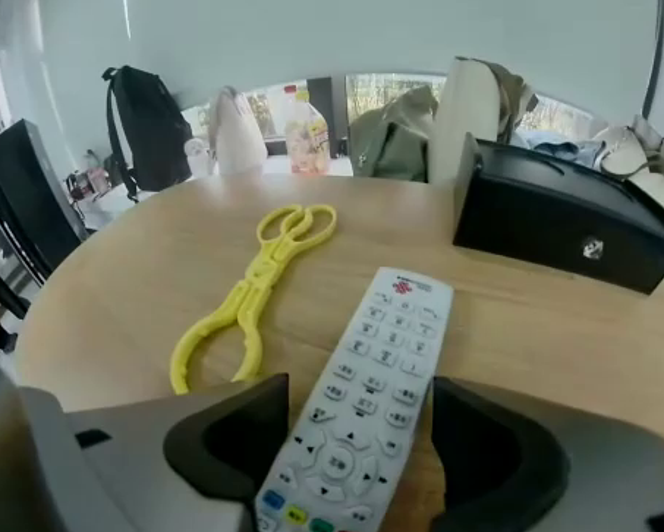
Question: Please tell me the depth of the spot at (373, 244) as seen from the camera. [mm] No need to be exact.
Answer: 204 millimeters

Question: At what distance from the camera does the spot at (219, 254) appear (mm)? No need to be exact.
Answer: 222 millimeters

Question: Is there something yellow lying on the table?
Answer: Yes, a yellow tool with two loop handles is lying on the table.

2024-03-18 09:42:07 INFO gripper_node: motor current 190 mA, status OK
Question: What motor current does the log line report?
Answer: The log line reports a motor current of 190 mA.

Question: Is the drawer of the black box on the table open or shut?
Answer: Shut

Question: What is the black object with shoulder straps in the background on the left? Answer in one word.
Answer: Backpack

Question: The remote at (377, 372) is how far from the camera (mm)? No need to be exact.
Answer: 101 millimeters

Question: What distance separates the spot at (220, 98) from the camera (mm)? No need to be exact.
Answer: 417 millimeters

